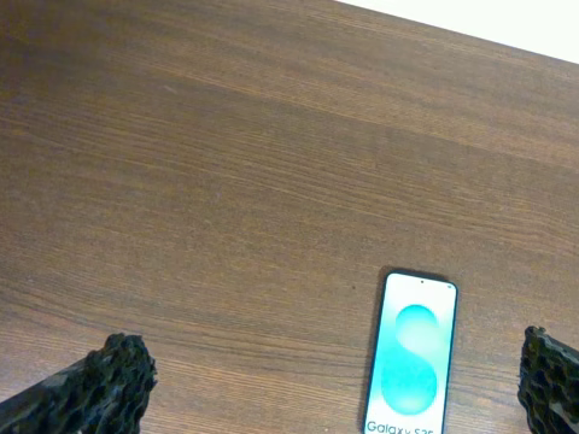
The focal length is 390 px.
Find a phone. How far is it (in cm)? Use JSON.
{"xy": [416, 323], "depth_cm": 38.5}
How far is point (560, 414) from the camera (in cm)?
8.3
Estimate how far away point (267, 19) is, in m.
0.452
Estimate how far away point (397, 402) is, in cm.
36.7
